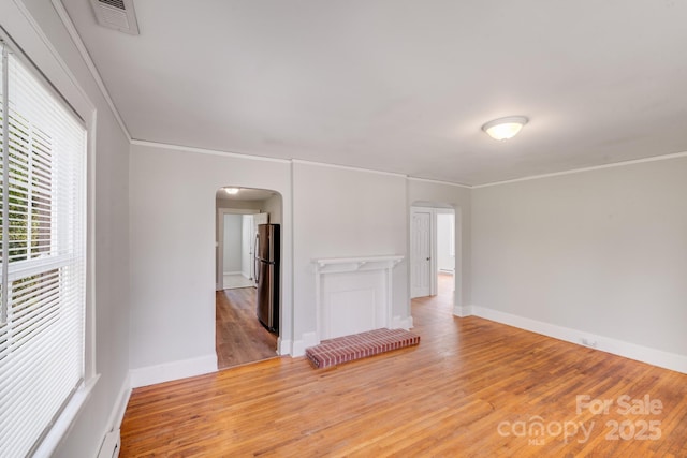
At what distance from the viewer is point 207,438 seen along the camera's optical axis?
2.23m

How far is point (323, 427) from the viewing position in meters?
2.34

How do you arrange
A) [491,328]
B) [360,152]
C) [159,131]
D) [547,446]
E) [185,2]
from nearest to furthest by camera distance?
[185,2] < [547,446] < [159,131] < [360,152] < [491,328]

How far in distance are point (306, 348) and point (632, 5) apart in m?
3.91

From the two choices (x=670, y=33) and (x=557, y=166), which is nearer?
(x=670, y=33)

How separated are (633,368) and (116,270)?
18.1 feet

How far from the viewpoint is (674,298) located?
11.1 ft

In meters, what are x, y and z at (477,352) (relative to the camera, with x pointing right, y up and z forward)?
(1.76, -1.62, 3.83)

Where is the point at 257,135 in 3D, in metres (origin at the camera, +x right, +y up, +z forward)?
(-0.84, 0.91, 2.84)

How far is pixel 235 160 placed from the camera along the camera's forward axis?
3.44 meters

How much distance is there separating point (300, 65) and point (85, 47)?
1100mm

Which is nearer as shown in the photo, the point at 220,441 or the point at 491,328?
the point at 220,441

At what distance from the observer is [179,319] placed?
315 centimetres

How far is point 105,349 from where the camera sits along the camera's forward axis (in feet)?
6.68

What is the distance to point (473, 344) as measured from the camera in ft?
13.4

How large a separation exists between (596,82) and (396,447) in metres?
2.78

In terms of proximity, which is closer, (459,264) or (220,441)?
(220,441)

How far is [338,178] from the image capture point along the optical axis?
13.4ft

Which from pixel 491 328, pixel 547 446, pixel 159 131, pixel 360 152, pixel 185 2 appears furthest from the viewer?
pixel 491 328

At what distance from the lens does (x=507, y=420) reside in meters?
2.43

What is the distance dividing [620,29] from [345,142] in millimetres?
2116

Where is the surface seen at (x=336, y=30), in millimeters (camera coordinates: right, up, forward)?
(-33, 942, 1383)

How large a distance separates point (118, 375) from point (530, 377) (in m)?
4.02
